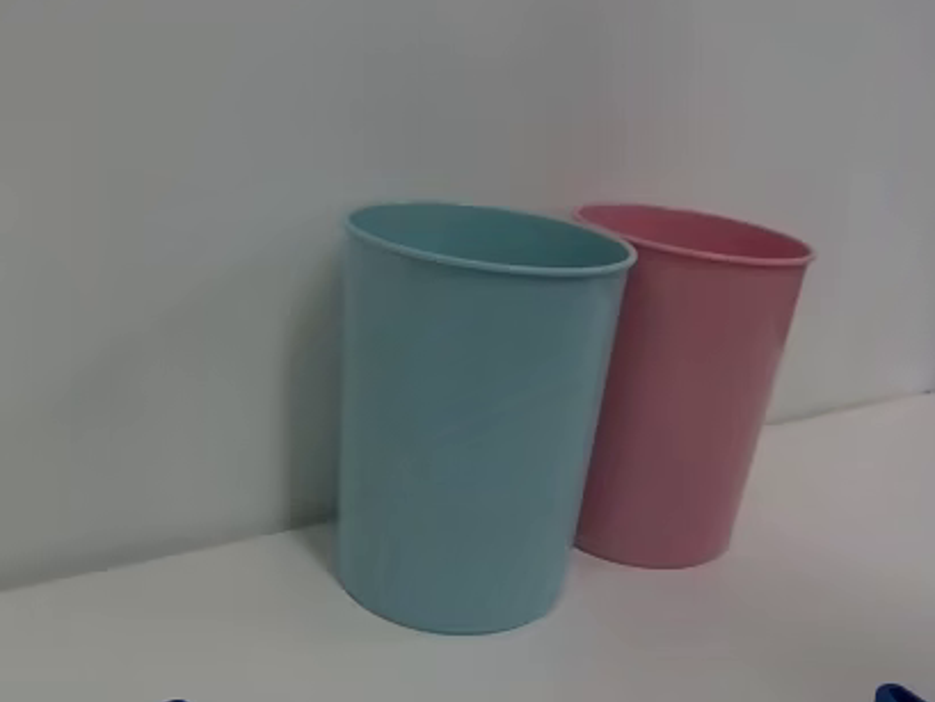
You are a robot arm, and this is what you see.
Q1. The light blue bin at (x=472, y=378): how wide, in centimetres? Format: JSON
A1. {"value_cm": 14.0}

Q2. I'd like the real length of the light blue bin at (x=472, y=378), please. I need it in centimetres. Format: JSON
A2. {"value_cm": 26.7}

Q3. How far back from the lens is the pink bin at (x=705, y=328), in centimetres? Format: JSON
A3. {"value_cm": 55.8}

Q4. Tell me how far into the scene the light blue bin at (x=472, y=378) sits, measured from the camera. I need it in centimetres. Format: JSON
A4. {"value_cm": 46.4}

